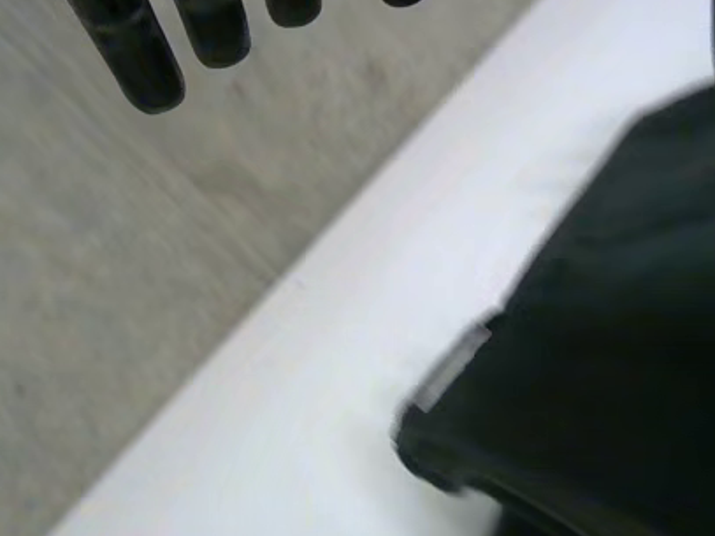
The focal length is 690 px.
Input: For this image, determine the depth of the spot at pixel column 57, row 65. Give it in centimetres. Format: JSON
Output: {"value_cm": 57.2}
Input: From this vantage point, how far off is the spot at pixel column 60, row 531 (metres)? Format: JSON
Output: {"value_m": 0.592}
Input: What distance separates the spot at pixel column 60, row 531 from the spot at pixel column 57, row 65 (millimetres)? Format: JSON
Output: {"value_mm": 380}
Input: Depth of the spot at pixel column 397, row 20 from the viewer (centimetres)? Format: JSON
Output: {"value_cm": 68.5}
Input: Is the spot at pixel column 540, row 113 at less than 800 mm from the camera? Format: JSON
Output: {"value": true}
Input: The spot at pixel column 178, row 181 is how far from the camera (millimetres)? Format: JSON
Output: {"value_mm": 618}
